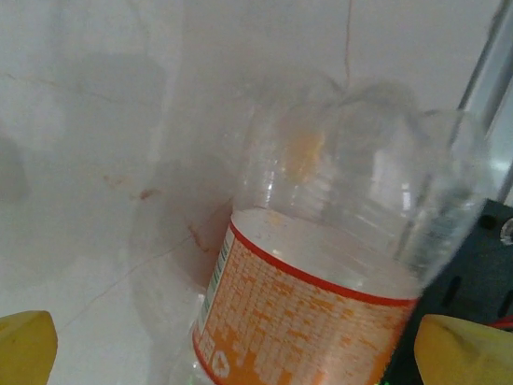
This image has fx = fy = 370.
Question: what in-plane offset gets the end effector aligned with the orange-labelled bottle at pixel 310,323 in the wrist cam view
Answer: right: 1.7 centimetres, up: 0.9 centimetres

